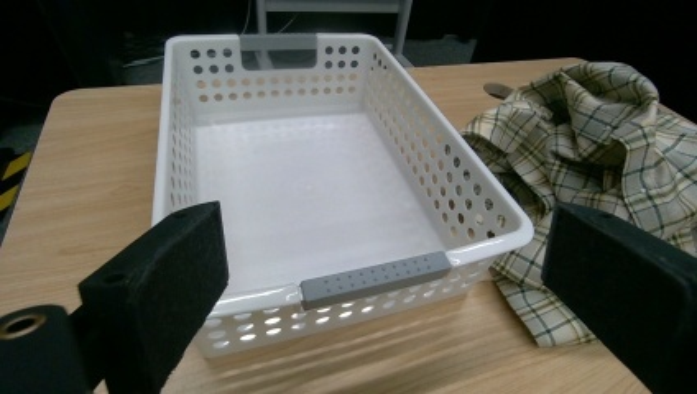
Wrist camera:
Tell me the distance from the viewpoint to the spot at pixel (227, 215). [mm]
298 millimetres
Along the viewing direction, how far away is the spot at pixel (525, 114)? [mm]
306 millimetres
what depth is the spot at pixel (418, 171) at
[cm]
32.8 centimetres
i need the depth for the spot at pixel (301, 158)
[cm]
35.9 centimetres
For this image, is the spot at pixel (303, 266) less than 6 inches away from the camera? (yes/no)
no
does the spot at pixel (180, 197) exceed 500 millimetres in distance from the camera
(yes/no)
no
